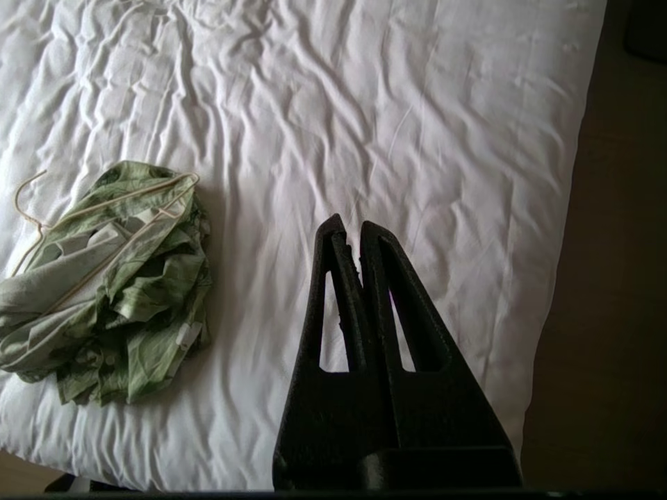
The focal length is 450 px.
Query: Give me the range from the camera to point [135, 310]. Answer in cm.
Result: 53.0 cm.
Query: Is point [640, 332] at a shallower depth than point [548, 244]? Return a boolean.
Result: False
Query: Measured from the camera, is point [593, 266] farther than point [572, 45]? Return a boolean.
Result: True
Query: Can you measure point [506, 174] to point [168, 148], in cm?
Result: 48.1 cm.
Query: the depth at point [168, 148], in cm?
Result: 65.4 cm.
Query: Tell me how far it is between point [135, 310] and point [640, 332]. Answer in cm.
Result: 117.7 cm.
